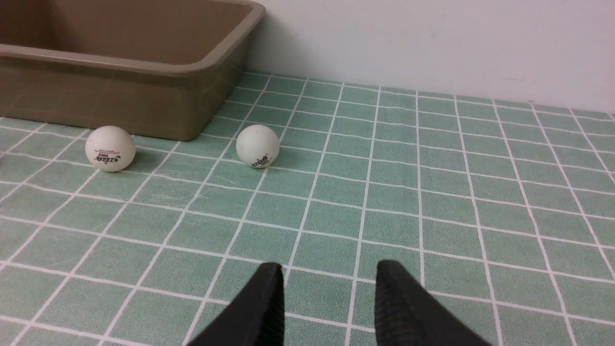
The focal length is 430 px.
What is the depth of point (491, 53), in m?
0.539
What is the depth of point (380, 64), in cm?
56.6
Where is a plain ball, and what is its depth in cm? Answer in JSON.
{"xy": [109, 143], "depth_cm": 37.3}
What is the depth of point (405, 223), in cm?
36.4
